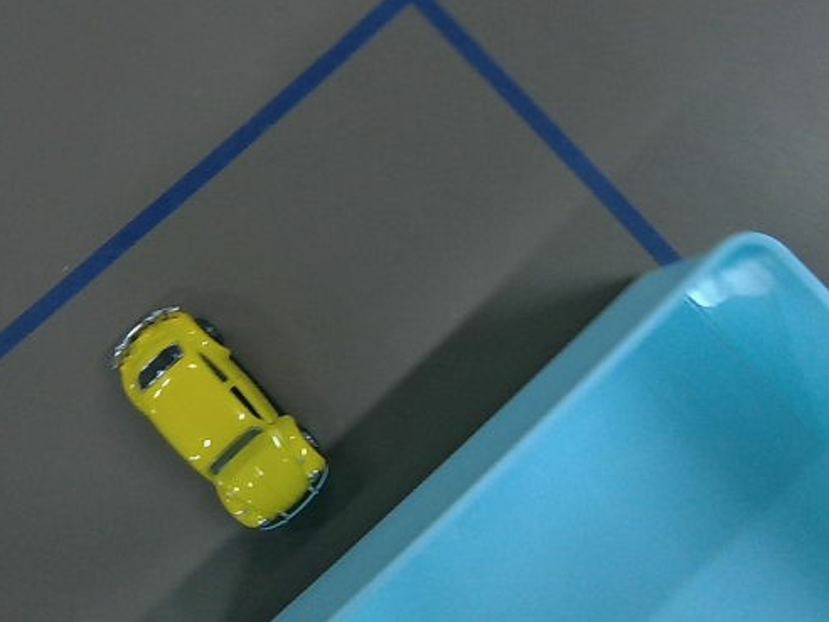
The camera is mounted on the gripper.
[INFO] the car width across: 4cm
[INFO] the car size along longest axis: 12cm
